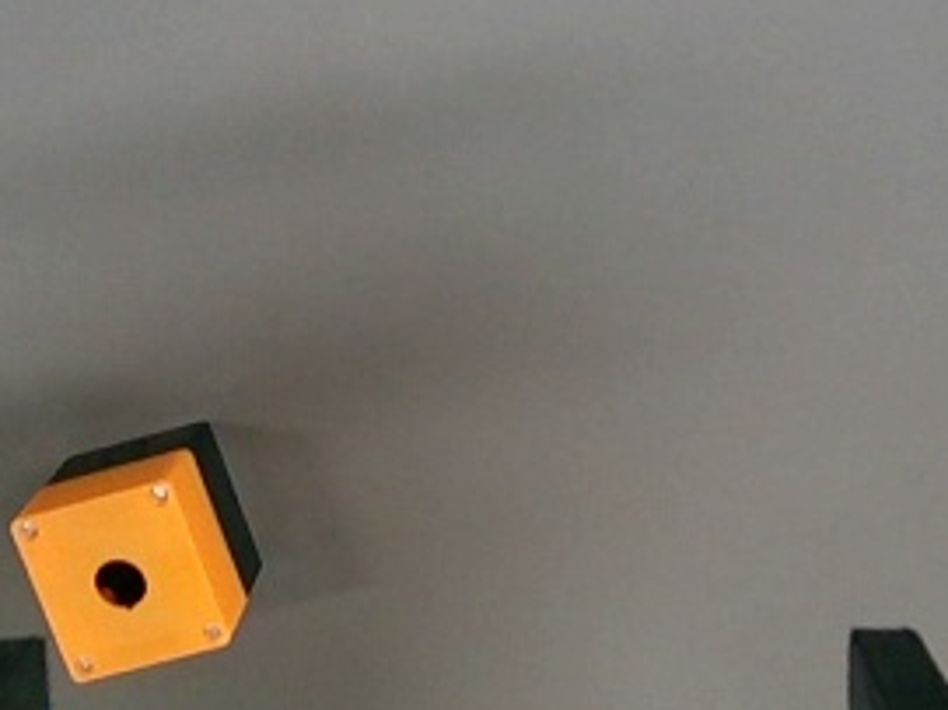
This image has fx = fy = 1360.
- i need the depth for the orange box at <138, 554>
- Approximately 22.0 in
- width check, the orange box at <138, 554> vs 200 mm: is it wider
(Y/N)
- N
